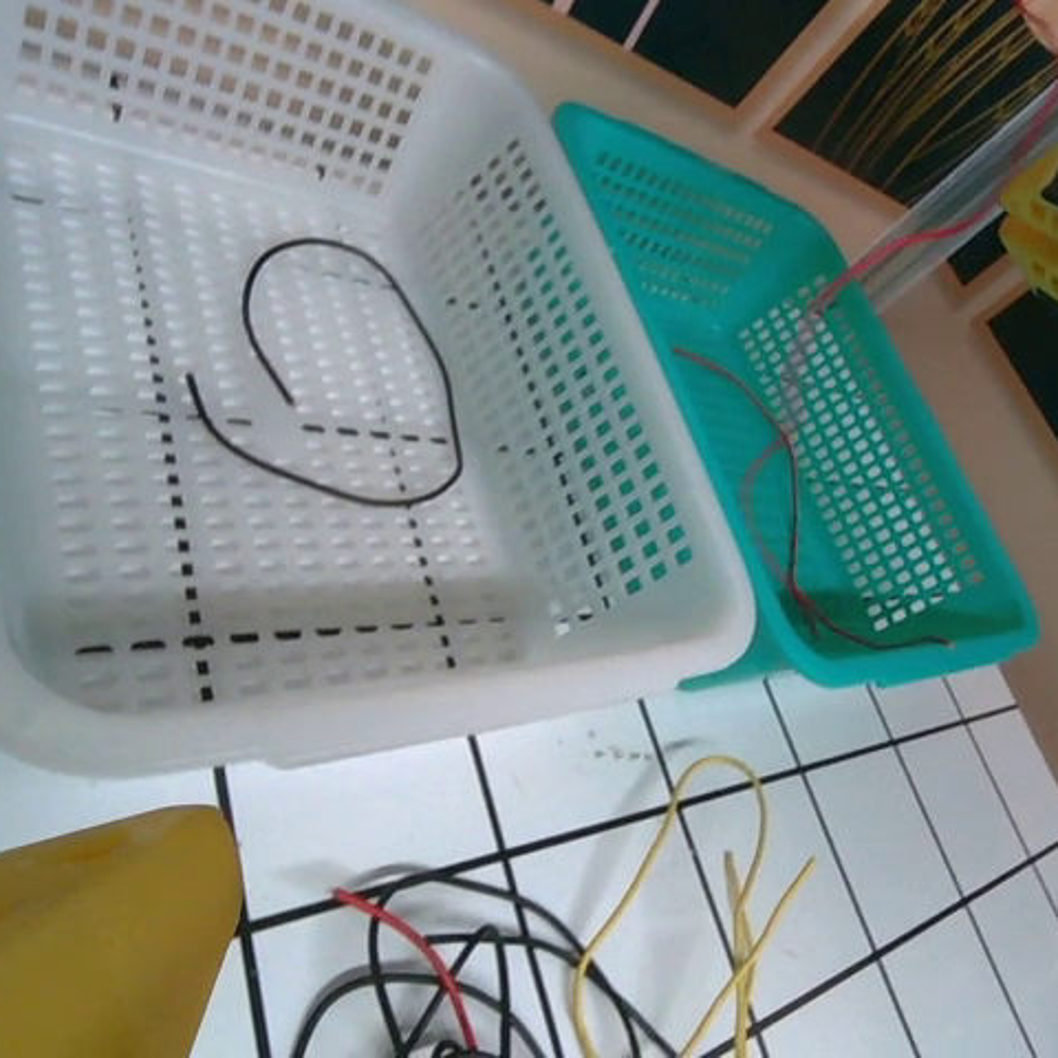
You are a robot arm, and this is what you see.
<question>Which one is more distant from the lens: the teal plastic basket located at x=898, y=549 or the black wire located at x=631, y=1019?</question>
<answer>The teal plastic basket</answer>
